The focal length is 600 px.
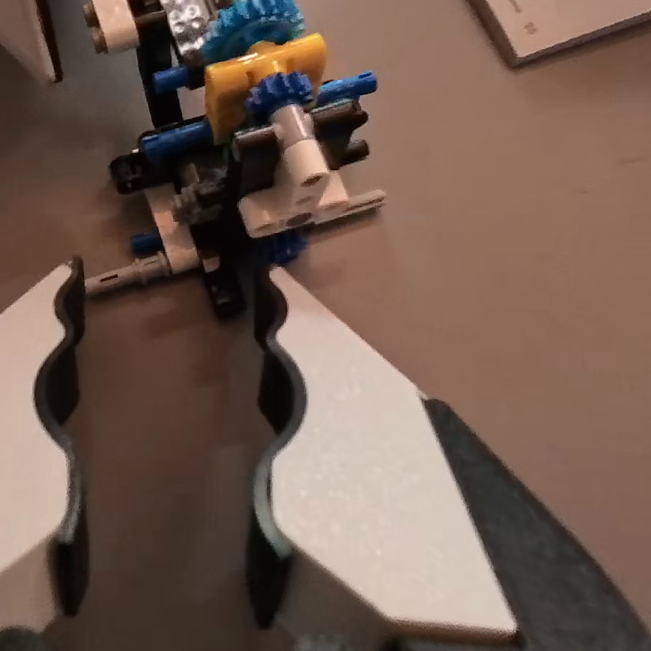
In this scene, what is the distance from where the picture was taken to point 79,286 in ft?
0.389

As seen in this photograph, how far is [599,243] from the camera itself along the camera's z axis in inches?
7.42

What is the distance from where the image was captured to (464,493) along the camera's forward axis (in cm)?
8.3

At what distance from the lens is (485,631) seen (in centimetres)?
6.8

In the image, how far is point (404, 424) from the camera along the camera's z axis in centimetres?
9.3

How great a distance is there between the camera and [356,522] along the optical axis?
0.250 feet

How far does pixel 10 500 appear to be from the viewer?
68 millimetres

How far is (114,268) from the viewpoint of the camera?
0.160 meters

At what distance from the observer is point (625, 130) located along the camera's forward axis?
20.0cm
